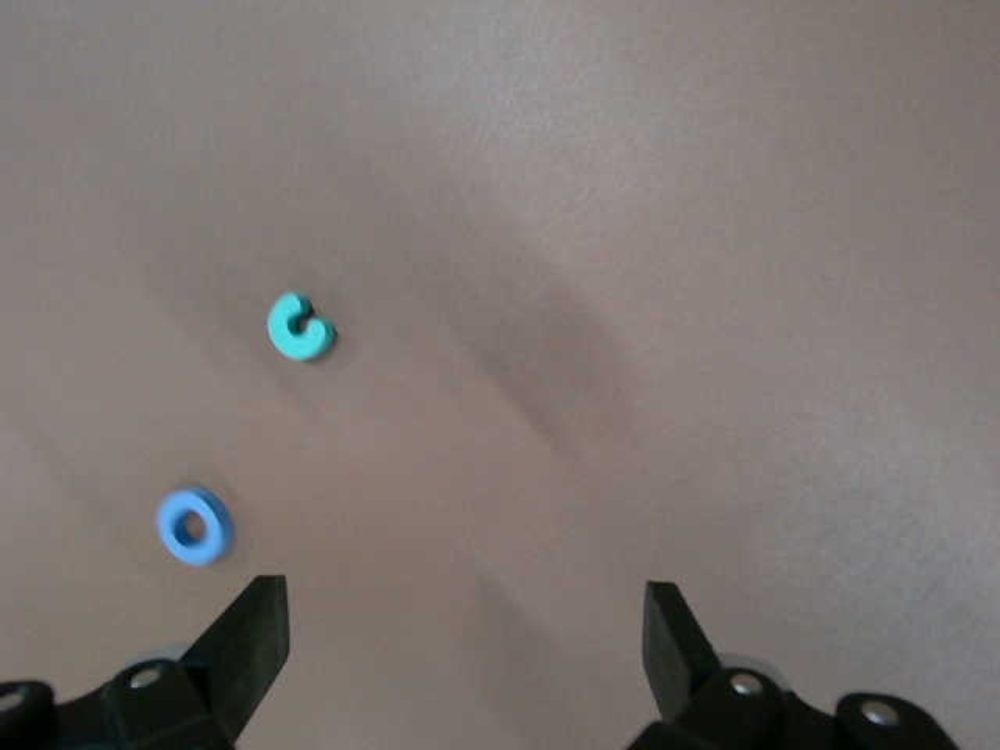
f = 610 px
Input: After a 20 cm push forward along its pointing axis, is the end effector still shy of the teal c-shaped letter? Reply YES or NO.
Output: NO.
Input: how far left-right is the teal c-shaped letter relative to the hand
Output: It's 7.2 cm to the left.
